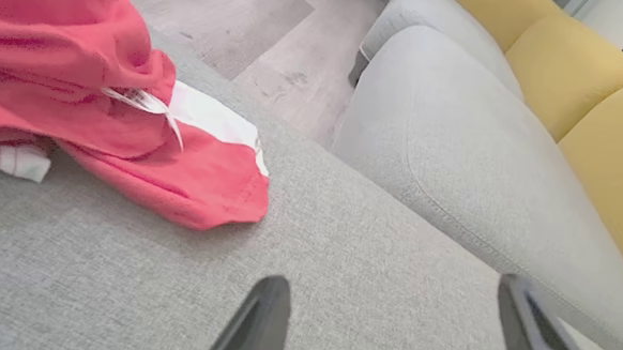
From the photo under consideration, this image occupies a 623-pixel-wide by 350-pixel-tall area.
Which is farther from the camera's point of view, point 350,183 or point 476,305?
point 350,183

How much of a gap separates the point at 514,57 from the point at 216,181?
2540mm

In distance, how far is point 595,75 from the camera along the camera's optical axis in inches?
66.13

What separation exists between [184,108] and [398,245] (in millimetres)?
163

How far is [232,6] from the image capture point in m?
1.75

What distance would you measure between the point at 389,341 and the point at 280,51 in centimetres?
151.1

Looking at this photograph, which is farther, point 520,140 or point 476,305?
point 520,140

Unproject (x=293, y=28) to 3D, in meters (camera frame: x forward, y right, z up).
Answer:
(1.968, -0.052, 0.511)

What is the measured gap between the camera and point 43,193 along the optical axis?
228mm

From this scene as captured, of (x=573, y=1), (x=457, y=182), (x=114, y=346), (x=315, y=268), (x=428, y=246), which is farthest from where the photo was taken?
(x=573, y=1)

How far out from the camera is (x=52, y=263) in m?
0.20

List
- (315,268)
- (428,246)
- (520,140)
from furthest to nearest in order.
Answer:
(520,140) > (428,246) > (315,268)

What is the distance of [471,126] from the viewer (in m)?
0.85

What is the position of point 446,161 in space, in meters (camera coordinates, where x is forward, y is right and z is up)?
(0.681, 0.179, 0.019)

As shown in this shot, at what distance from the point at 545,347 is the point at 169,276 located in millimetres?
179

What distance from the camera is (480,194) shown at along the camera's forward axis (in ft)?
2.14

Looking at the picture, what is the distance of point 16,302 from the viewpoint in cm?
18.5

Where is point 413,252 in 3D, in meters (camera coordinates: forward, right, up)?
(0.373, 0.075, -0.056)

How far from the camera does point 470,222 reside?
2.003ft

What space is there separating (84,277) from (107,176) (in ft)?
0.15

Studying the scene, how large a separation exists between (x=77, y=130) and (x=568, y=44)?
219.8 centimetres

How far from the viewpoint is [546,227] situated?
69.1cm

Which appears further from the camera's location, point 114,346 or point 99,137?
point 99,137
